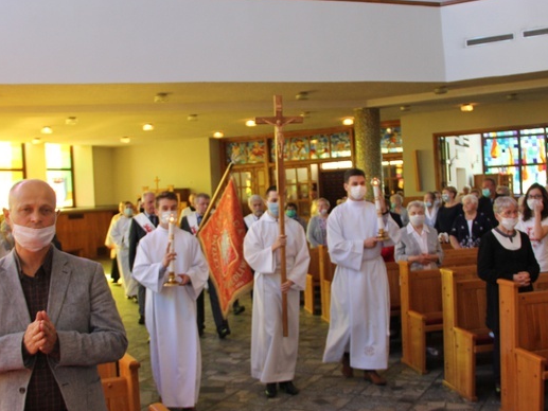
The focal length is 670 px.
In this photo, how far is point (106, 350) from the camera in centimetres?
234

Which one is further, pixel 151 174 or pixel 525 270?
pixel 151 174

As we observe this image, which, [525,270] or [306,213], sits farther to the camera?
[306,213]

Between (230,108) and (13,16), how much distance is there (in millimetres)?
4560

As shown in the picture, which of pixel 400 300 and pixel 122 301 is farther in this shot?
pixel 122 301

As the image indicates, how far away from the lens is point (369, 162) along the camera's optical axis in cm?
1299

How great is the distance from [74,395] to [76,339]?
0.72 feet

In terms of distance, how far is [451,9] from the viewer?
10.7 meters

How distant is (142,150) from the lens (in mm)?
20350

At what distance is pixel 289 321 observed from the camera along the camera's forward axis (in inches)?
229

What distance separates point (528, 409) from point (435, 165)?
10.9m

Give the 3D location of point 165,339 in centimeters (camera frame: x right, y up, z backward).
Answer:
(-85, -105, -523)

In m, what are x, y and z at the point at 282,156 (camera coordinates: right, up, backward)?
(0.07, 0.43, -5.87)

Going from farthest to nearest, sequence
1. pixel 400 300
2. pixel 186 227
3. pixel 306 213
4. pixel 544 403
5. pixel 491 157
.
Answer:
1. pixel 306 213
2. pixel 491 157
3. pixel 186 227
4. pixel 400 300
5. pixel 544 403

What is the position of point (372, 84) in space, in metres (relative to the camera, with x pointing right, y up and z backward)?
(1.57, 1.94, -10.79)

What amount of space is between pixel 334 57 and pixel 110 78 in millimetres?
3350

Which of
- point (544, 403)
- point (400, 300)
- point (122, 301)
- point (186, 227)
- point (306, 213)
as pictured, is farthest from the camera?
point (306, 213)

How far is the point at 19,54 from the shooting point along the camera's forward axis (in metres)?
8.94

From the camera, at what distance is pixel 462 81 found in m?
10.8

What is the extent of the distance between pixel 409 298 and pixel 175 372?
102 inches

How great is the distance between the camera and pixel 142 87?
995 centimetres

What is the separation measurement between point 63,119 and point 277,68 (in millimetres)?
5370

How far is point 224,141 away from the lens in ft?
63.5
